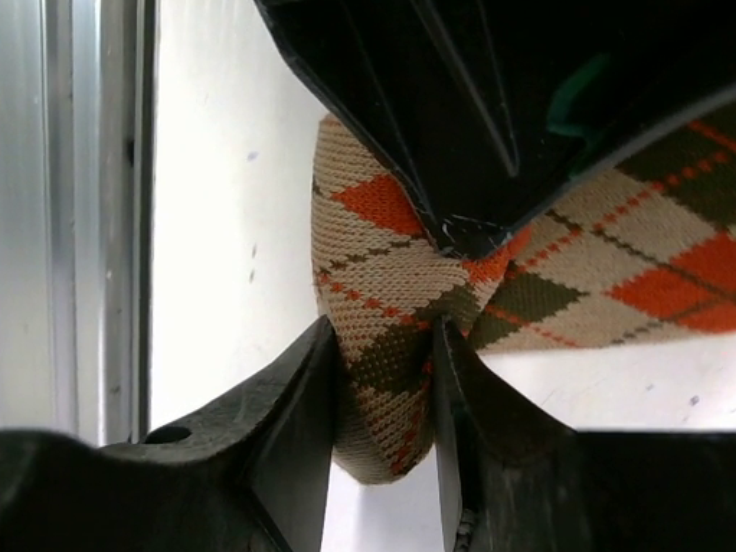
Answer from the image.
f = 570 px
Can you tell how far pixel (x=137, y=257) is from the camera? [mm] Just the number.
188
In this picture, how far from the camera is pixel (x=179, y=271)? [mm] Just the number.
184
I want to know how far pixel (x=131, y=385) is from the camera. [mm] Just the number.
202
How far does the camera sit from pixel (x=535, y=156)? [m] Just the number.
0.096
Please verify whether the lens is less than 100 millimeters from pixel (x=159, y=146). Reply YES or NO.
NO
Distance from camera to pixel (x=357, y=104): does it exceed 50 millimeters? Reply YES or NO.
YES
